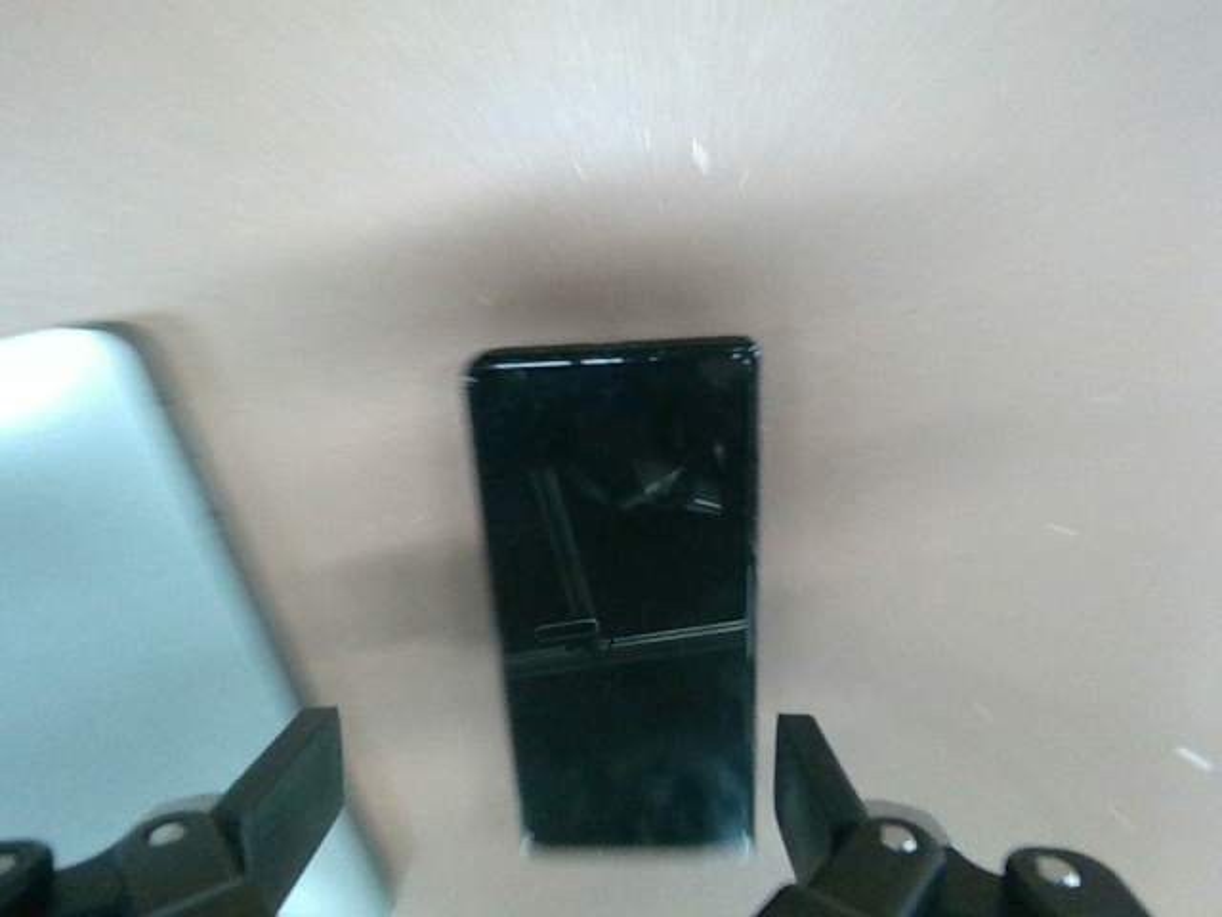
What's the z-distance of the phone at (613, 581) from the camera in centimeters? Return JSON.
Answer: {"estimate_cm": 18.5}
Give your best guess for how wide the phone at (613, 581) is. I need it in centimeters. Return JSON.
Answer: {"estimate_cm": 6.7}
